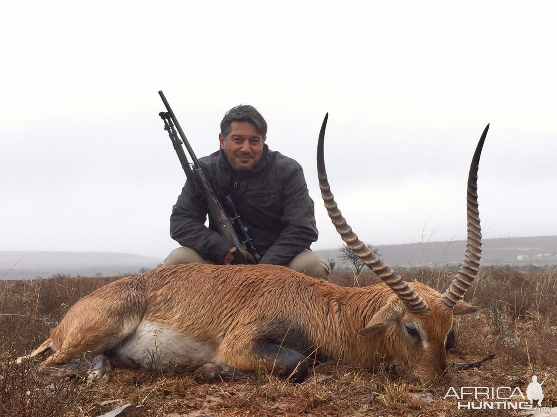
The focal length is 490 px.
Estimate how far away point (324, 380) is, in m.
3.961
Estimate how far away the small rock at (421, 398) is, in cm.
361.1
